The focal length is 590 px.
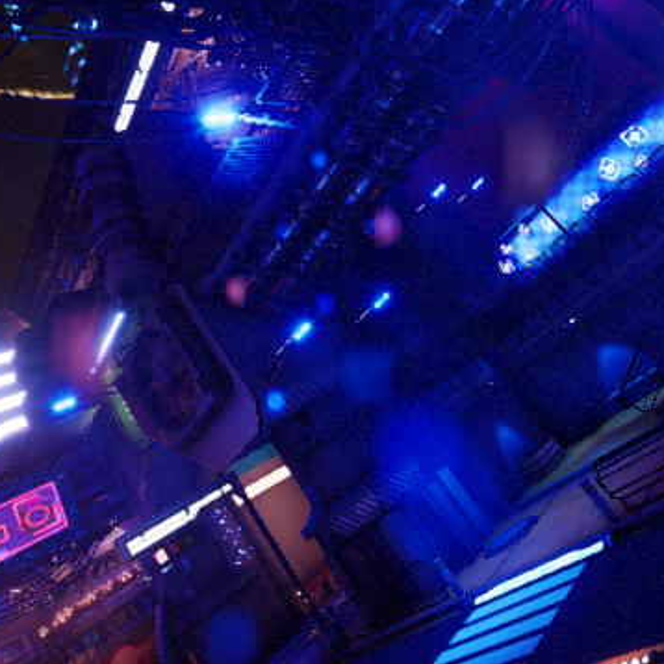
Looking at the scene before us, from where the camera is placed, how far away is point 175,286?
20.9m

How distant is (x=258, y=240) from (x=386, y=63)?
734cm

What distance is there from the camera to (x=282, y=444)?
23601 mm

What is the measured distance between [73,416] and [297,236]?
1998 cm

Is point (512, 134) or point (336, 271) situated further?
point (512, 134)

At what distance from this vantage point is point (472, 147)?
112 feet

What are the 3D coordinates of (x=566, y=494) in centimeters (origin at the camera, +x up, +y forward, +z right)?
(-502, 2012, 741)

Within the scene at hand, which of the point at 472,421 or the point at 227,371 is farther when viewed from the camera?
the point at 472,421

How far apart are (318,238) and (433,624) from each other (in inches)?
468

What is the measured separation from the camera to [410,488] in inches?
875

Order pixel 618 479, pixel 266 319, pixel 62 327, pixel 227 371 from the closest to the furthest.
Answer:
pixel 618 479 < pixel 227 371 < pixel 266 319 < pixel 62 327

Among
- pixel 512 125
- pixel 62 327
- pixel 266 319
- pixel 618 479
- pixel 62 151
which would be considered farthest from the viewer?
pixel 62 151

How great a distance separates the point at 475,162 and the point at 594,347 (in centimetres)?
1365

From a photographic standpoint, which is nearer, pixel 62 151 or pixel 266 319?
pixel 266 319

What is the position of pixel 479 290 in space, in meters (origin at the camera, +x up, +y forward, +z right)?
(2.39, 31.93, 7.75)

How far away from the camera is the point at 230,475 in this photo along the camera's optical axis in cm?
2407

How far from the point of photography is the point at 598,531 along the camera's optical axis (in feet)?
48.4

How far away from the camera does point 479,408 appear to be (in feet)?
86.9

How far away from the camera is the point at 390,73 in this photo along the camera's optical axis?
49.3ft

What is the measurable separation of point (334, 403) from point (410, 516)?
4.62m

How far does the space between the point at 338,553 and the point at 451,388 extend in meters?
8.37

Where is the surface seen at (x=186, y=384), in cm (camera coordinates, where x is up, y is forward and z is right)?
(-176, 2106, -519)

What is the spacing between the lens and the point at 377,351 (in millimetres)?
26818
